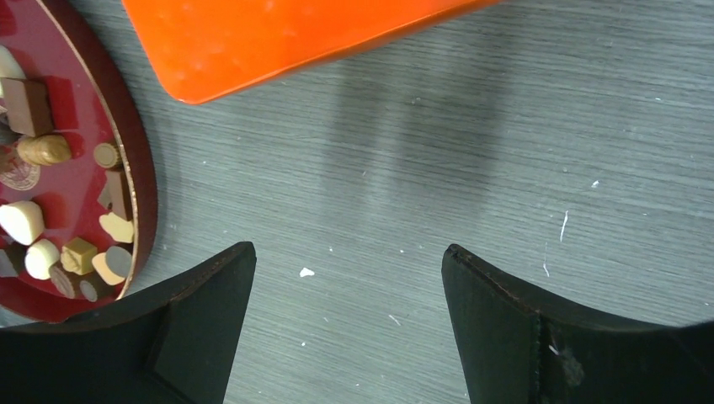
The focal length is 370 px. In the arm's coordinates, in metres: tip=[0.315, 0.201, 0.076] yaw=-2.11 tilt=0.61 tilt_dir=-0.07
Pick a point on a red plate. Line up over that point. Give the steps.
Red plate: at (50, 41)
Going straight down, the gripper lands at: (381, 202)
Gap right in the picture ≈ -0.219 m
Gap up in the picture ≈ 0.090 m
Picture right, in the arm's axes = (cos(yaw), sin(yaw)) = (cos(-2.11), sin(-2.11)) = (-0.513, -0.858)
Picture up, in the arm's axes = (-sin(yaw), cos(yaw)) = (0.858, -0.513)
Move = gap right · picture right + gap up · picture up = -0.219 · (-0.513, -0.858) + 0.090 · (0.858, -0.513) = (0.190, 0.142) m
Target = tip + move = (0.315, 0.201) + (0.190, 0.142) = (0.505, 0.343) m
Length of the move = √(0.190² + 0.142²) = 0.237 m
Already lined up (within 0.02 m)? 0.237 ≥ 0.02, so no
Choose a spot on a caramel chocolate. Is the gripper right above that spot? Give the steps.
Caramel chocolate: at (77, 250)
Going straight down, the gripper lands at: (381, 202)
Gap right in the picture ≈ -0.241 m
Gap up in the picture ≈ -0.060 m
Picture right, in the arm's axes = (cos(yaw), sin(yaw)) = (cos(-2.11), sin(-2.11)) = (-0.513, -0.858)
Picture up, in the arm's axes = (-sin(yaw), cos(yaw)) = (0.858, -0.513)
Move = gap right · picture right + gap up · picture up = -0.241 · (-0.513, -0.858) + (-0.060) · (0.858, -0.513) = (0.072, 0.238) m
Target = tip + move = (0.315, 0.201) + (0.072, 0.238) = (0.387, 0.439) m
Length of the move = √(0.072² + 0.238²) = 0.249 m
Lined up (within 0.02 m)? 0.249 ≥ 0.02, so no
